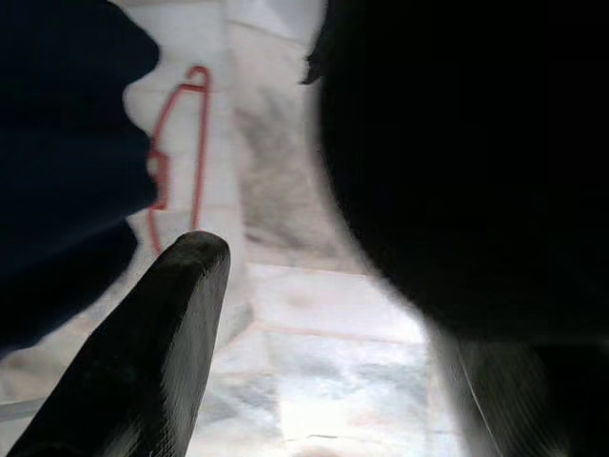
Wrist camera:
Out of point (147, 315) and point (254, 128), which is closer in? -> point (147, 315)
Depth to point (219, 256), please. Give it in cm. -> 9 cm
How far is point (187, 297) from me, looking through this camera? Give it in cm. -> 7 cm
